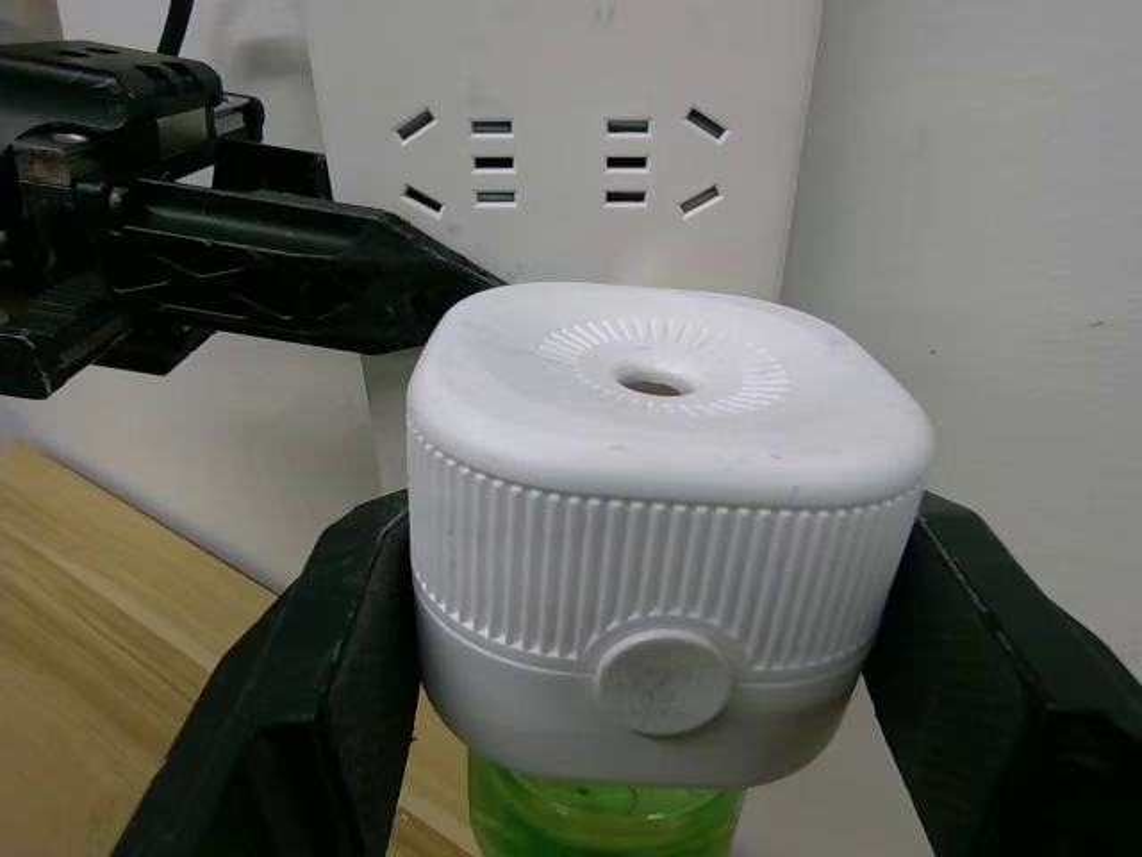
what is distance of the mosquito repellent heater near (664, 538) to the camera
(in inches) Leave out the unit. 2.5
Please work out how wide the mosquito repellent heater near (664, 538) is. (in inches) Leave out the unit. 2.0
